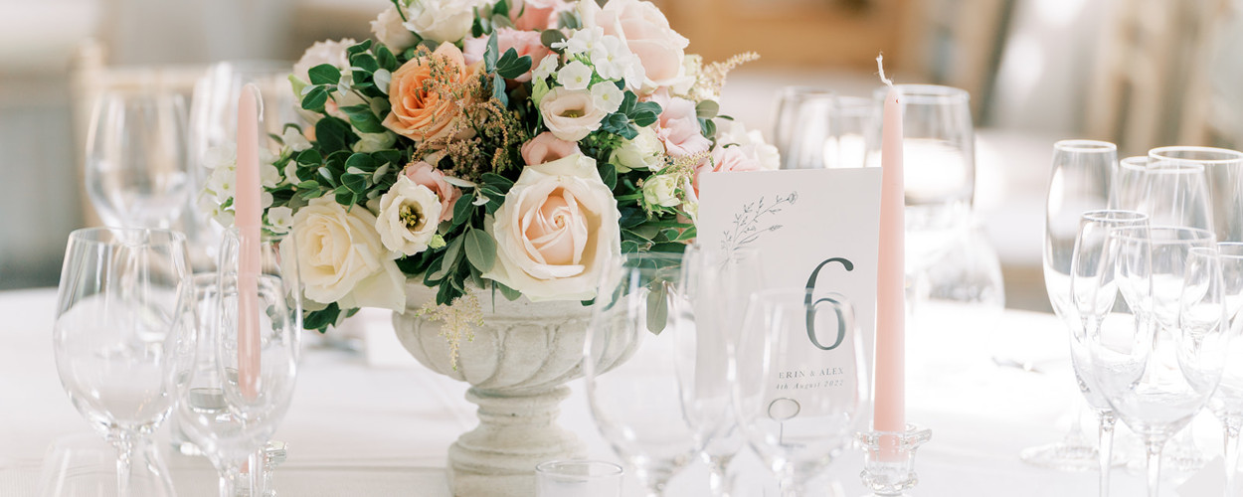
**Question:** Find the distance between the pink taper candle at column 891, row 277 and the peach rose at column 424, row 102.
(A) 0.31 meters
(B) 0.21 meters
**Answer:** (A)

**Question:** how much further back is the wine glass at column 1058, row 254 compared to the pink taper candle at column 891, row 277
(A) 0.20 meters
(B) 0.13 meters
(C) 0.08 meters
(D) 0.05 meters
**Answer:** (A)

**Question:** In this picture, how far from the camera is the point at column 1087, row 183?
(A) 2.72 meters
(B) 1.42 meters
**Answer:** (B)

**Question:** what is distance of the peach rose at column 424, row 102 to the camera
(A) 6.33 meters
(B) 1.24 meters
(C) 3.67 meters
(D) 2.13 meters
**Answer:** (B)

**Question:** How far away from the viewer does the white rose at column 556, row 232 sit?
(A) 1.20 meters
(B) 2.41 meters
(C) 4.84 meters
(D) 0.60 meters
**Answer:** (A)

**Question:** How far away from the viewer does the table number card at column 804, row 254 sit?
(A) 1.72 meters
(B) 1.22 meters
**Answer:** (B)

